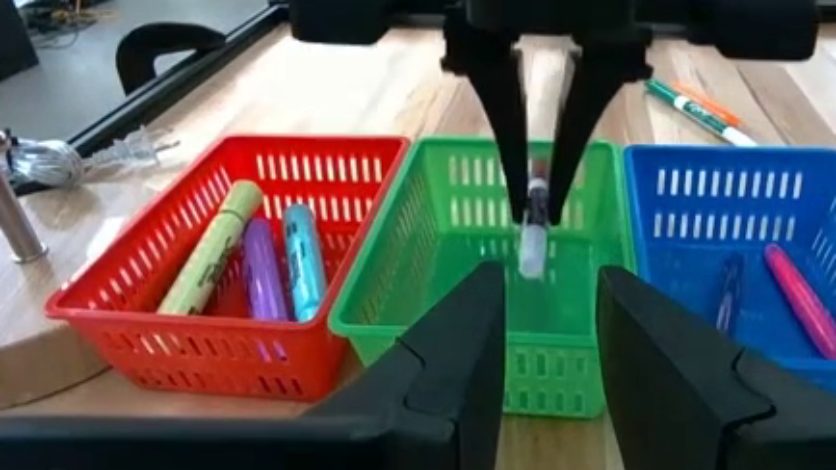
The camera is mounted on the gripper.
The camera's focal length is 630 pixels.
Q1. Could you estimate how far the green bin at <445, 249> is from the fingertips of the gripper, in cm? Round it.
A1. roughly 25 cm

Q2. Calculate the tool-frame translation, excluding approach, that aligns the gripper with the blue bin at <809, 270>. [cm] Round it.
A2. 15 cm right / 10 cm down

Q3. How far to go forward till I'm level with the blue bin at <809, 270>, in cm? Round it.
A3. roughly 20 cm

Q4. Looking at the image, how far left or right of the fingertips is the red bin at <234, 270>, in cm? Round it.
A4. 15 cm left

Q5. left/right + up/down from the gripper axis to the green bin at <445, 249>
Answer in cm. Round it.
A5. 5 cm left / 10 cm down

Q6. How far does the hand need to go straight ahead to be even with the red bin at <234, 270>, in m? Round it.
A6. roughly 0.20 m

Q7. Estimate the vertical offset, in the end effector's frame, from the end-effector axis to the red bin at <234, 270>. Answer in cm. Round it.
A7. 10 cm down

